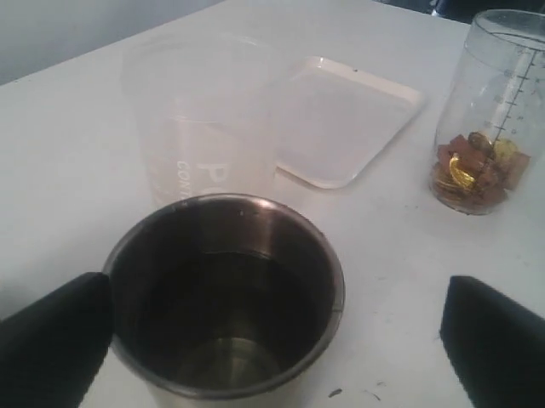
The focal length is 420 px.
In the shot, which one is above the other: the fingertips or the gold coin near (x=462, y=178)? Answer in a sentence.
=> In the shot, the gold coin near (x=462, y=178) is above the fingertips.
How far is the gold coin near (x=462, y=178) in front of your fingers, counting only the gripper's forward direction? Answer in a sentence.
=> The forward offset of the gold coin near (x=462, y=178) from the gripper's fingertips along the gripper's pointing direction is 0.228 metres.
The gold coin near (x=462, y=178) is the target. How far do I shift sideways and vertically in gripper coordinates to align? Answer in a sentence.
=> The sideways and vertical offset from the gripper's axis to the gold coin near (x=462, y=178) is 0.157 metres right and 0.046 metres down.
